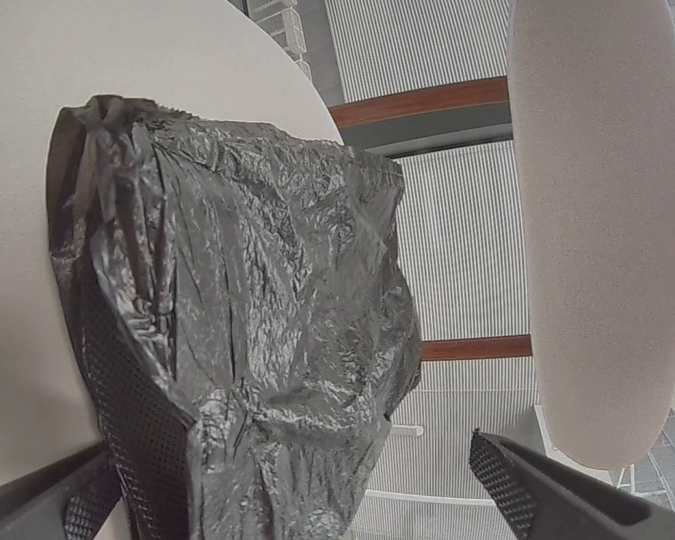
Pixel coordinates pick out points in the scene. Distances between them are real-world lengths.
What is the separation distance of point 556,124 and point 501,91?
0.086 m

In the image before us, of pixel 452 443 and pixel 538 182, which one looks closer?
pixel 538 182

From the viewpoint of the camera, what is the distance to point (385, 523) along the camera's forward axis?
1.030m

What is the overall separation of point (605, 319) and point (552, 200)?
11.7cm

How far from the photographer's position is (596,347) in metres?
0.289

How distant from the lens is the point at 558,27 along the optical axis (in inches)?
8.56

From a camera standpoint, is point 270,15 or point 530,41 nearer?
point 530,41

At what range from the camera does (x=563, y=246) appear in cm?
29.3

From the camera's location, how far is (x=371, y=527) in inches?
41.27

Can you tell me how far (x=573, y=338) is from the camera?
0.303 m

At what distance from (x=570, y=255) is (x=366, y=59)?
717 mm

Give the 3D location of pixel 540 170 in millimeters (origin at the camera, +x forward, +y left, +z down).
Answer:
(288, -180, -86)

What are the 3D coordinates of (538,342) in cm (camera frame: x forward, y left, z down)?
(34.6, -21.1, 7.5)

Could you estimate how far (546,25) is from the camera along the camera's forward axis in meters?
0.220

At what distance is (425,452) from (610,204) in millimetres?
894

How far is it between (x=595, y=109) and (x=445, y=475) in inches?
39.72

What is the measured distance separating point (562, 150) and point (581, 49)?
82 millimetres

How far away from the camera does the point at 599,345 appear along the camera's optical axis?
0.288 meters

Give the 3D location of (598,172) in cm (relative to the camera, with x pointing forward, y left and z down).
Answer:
(25.6, -21.7, -7.9)

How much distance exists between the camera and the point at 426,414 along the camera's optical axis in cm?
93.3
